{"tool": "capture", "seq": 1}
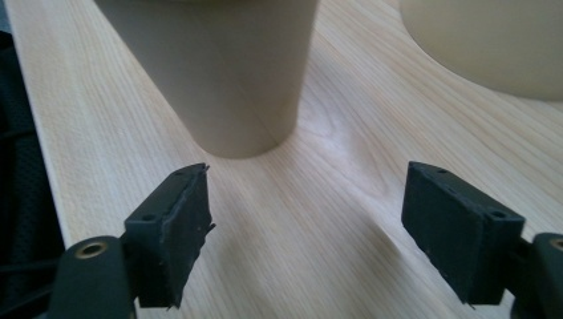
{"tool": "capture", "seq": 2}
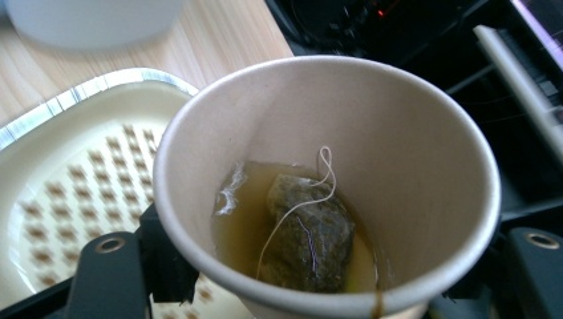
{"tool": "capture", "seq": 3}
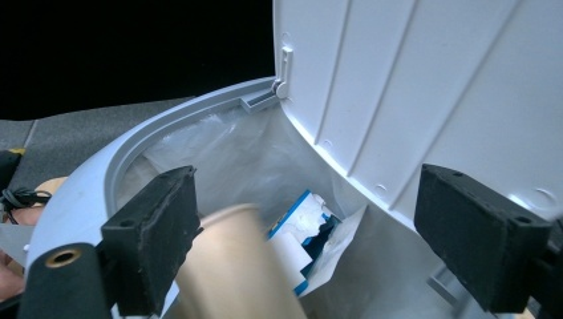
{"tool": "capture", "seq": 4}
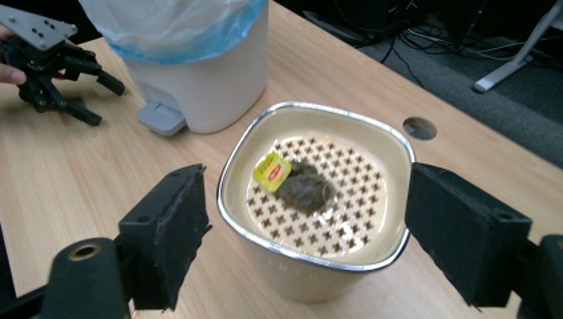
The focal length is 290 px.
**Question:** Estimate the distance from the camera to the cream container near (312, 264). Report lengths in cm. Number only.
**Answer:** 17.8

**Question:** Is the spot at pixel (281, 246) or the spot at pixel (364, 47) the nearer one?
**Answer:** spot at pixel (281, 246)

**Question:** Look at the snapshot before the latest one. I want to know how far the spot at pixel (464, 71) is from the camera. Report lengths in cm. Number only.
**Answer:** 10.7

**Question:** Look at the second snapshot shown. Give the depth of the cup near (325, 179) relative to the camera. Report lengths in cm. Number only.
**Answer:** 15.2

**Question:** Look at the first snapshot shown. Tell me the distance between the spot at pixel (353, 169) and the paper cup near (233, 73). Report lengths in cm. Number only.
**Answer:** 7.1

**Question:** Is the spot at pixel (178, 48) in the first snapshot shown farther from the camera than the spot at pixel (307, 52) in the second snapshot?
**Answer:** no

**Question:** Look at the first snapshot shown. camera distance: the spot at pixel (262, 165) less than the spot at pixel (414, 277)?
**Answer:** no

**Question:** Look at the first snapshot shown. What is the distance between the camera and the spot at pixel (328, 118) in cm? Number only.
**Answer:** 14.2

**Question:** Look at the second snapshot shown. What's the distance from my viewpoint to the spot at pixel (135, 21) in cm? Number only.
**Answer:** 29.1

